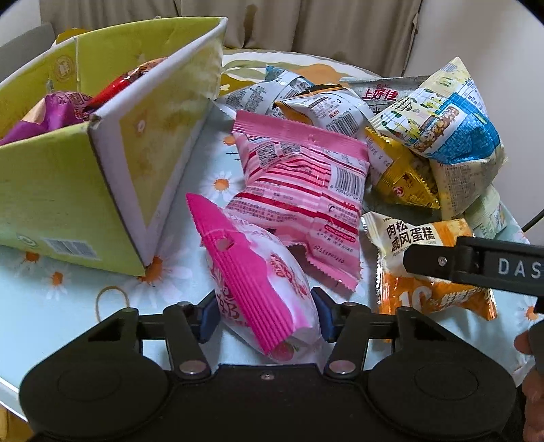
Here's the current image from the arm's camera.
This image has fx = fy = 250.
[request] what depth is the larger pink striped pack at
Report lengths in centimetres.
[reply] 14.9 cm.
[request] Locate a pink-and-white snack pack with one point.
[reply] [258, 282]
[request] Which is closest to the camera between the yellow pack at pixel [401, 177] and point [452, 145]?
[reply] Point [452, 145].
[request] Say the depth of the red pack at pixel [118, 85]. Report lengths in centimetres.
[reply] 19.1 cm.
